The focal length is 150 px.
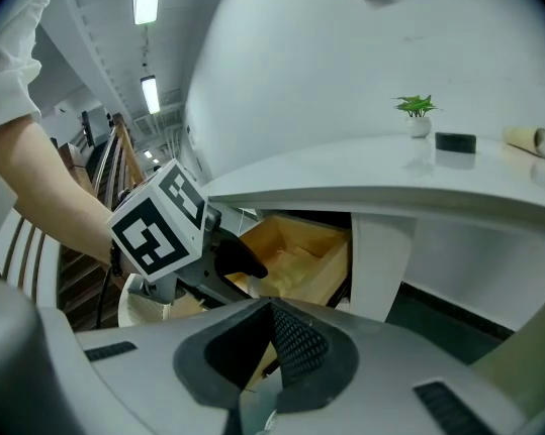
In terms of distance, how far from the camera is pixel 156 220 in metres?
0.091

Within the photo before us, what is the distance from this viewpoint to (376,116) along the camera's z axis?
0.453 m

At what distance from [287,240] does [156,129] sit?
5.181m

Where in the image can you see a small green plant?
(415, 107)

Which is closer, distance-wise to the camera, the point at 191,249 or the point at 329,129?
the point at 191,249

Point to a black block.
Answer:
[454,142]

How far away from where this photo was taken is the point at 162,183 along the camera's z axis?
3.85 inches

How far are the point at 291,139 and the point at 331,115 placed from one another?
31.6cm

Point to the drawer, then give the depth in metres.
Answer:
(300, 240), 0.358 metres

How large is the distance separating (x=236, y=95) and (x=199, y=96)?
1236mm

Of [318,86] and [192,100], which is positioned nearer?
[318,86]

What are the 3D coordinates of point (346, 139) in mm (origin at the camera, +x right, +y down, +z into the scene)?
(324, -347, 604)

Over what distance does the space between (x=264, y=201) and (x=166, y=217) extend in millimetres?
76

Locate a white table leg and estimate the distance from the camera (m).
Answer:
(376, 264), 0.232 m

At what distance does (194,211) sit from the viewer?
0.128 meters

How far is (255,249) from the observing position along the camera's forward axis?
1.247 ft

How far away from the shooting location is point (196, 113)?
224.7 centimetres

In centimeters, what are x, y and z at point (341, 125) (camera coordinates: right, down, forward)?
(30.1, -40.8, 59.1)

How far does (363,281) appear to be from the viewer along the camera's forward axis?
0.245 metres

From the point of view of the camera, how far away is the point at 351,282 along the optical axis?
0.853ft

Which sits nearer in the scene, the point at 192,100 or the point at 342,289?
the point at 342,289
